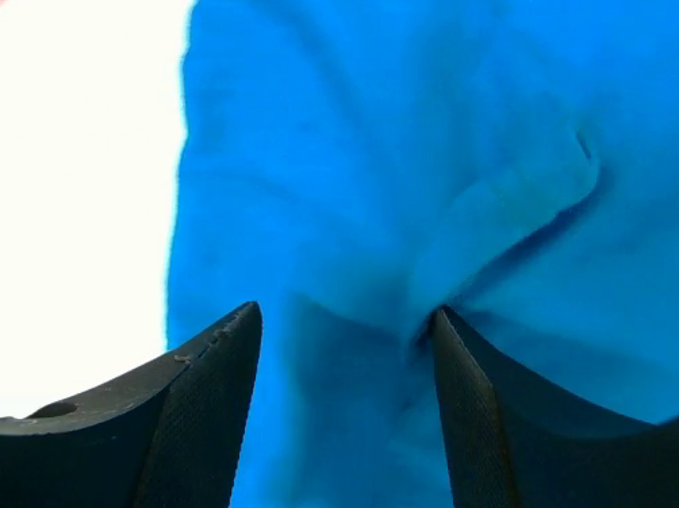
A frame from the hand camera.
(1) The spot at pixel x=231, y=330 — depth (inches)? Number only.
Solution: 4.9
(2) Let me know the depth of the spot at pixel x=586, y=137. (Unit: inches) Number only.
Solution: 5.7
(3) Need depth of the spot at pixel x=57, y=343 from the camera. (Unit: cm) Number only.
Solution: 19.7
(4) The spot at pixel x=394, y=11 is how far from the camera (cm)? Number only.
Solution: 14.5
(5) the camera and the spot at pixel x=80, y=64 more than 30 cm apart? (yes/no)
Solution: no
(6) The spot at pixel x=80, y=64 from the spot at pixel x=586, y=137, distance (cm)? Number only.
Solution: 16.9
